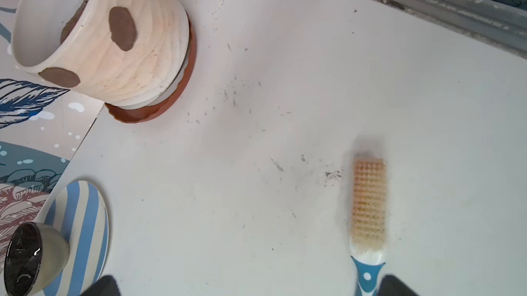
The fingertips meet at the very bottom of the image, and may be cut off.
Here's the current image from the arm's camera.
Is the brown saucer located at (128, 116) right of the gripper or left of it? Left, no doubt.
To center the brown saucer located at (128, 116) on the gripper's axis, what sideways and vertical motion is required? Shift 212mm left and 81mm down.
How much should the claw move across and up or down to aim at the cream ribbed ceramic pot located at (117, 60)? 165mm left and 26mm up in the tool frame.
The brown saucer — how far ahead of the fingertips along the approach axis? 361mm.
